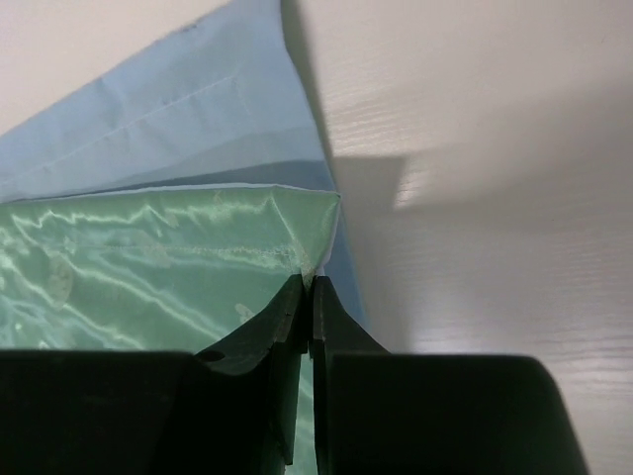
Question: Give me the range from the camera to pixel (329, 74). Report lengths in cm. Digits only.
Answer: 17.0

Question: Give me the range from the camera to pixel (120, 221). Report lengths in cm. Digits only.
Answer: 23.2

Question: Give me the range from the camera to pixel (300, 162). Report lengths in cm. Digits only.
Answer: 18.4

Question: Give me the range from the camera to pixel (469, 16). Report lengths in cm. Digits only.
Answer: 14.5

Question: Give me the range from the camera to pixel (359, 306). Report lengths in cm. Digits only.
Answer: 18.9

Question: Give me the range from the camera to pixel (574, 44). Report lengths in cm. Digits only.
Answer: 13.5

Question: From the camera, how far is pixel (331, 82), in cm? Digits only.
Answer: 17.1

